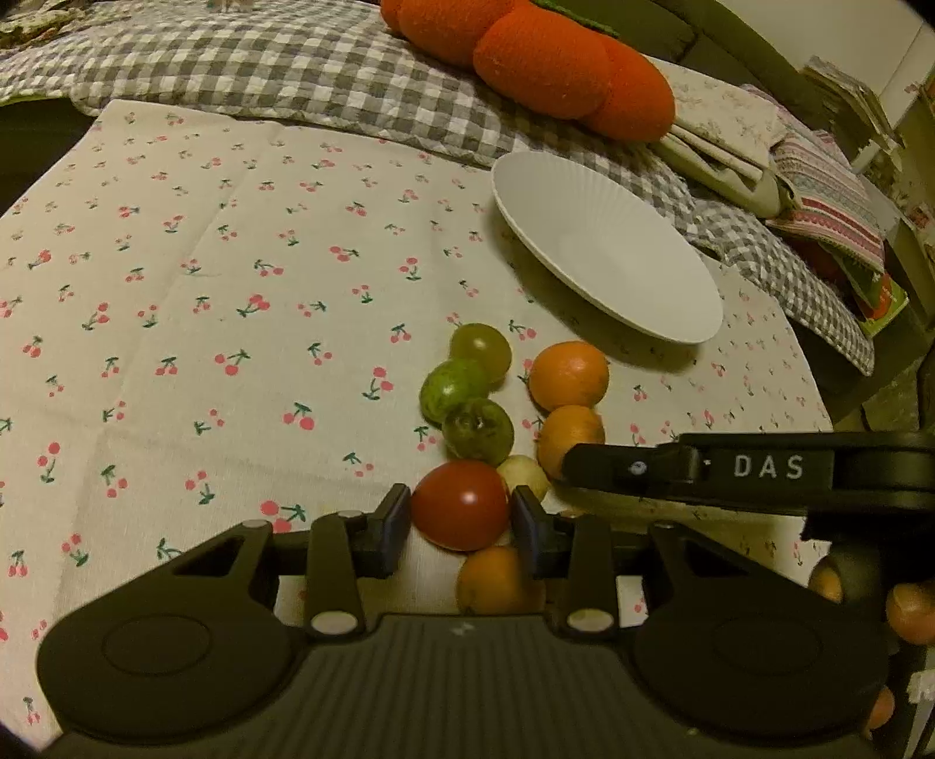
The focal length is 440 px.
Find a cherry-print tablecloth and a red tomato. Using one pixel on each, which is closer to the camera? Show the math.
Cherry-print tablecloth: at (233, 304), depth ≈ 19.5 cm
Red tomato: at (461, 505), depth ≈ 14.5 cm
Comparison: 14.5 < 19.5
Closer: red tomato
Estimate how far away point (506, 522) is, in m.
0.15
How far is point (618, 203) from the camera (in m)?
0.36
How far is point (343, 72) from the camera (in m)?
0.29
